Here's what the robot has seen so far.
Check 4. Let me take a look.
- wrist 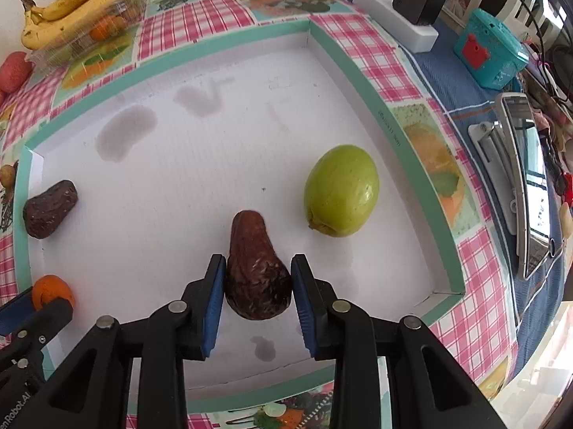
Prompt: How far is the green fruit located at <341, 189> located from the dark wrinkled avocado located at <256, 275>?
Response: 5.4 cm.

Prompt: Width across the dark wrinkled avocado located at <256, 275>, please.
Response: 2.8 cm.

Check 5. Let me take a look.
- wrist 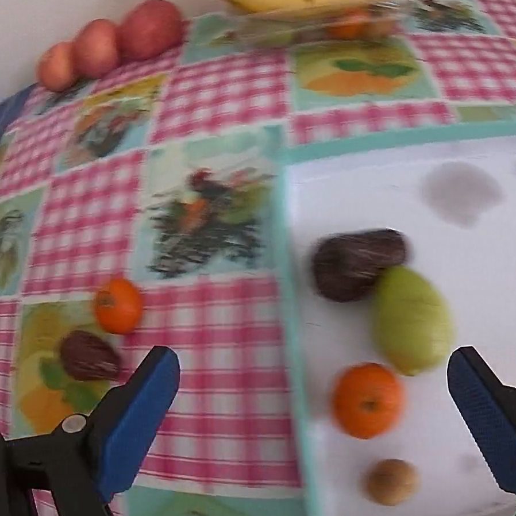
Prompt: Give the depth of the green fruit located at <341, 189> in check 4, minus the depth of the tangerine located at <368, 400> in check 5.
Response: -3.5 cm.

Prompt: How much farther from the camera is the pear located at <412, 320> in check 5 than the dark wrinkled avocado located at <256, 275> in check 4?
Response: 4.6 cm.

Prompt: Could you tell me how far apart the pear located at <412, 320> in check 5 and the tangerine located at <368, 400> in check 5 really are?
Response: 4.0 cm.

